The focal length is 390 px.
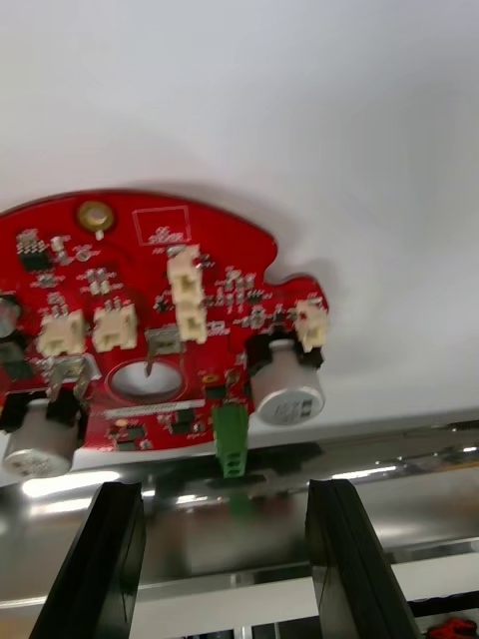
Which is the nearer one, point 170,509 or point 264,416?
point 264,416

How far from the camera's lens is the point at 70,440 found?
0.319 ft

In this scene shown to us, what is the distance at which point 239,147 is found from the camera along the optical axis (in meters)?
0.08

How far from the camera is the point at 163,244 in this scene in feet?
0.24

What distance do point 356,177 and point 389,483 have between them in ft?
0.34

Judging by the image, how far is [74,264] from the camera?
75 mm

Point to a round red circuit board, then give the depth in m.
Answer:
(166,320), 0.088 m

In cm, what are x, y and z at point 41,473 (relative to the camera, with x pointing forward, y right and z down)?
(9.7, -4.7, 4.1)

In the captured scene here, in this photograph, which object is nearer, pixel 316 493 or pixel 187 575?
pixel 316 493

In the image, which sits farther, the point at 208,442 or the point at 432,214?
the point at 208,442

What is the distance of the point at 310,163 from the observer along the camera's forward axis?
0.08 metres

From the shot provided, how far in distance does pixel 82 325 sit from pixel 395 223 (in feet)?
0.25

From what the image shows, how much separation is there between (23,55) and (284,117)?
49 millimetres

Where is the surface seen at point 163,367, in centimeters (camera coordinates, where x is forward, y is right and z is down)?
(10.5, -1.8, 1.5)

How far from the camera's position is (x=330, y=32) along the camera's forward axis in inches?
2.78

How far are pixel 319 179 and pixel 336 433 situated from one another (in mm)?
89

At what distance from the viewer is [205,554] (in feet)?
0.41

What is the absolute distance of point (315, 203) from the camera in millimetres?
88
